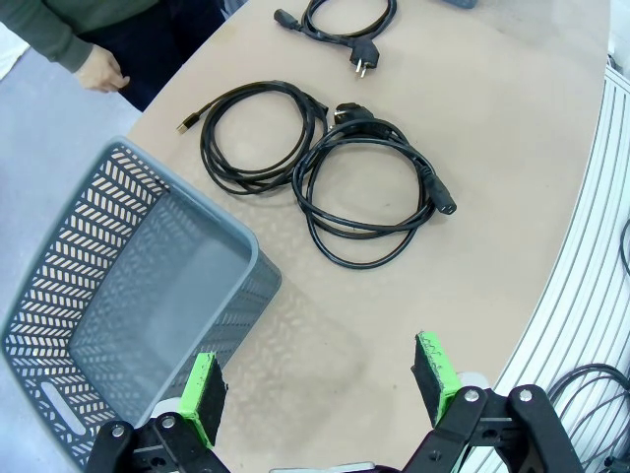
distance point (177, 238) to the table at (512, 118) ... 45.4cm
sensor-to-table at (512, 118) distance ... 39.5cm
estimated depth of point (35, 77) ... 174.1cm
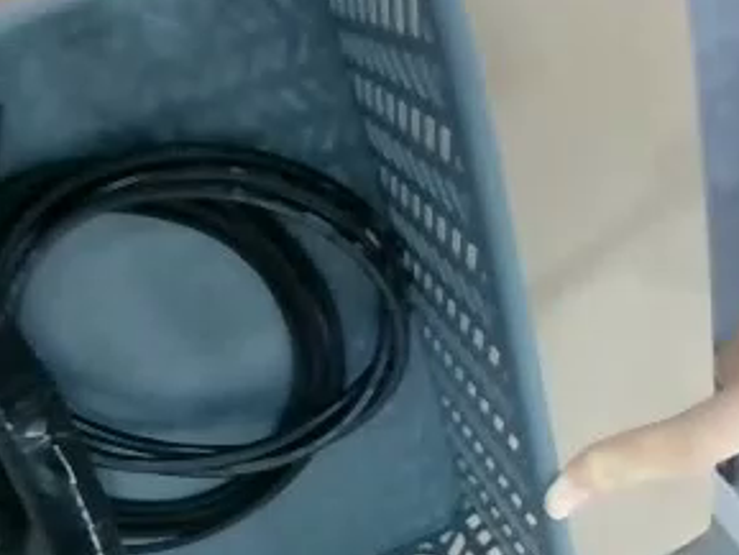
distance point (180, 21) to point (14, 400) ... 23.9cm
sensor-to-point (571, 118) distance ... 37.6cm
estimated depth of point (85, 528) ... 11.4cm
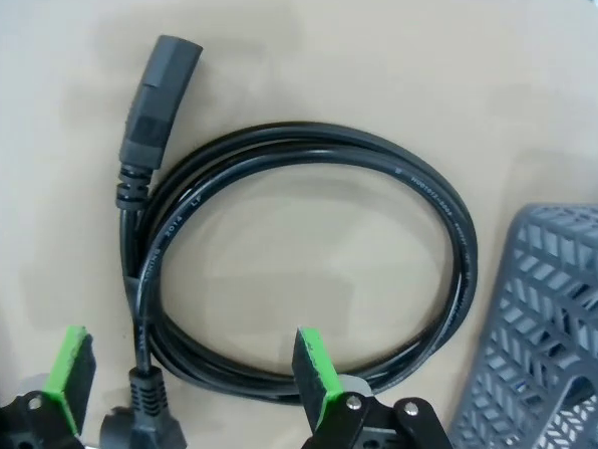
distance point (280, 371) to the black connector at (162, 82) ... 14.1cm
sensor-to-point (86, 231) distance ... 13.1cm
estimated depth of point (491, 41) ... 14.3cm
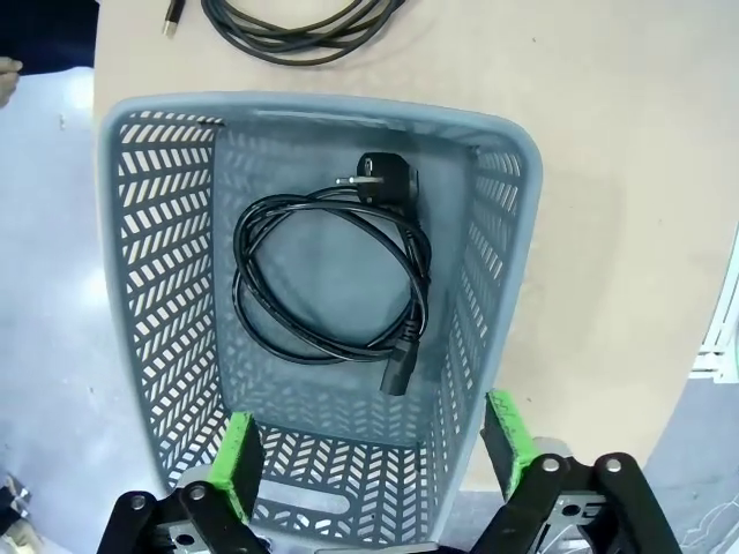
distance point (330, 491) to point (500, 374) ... 17.9cm
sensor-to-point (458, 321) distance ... 29.6cm
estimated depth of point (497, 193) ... 22.3cm
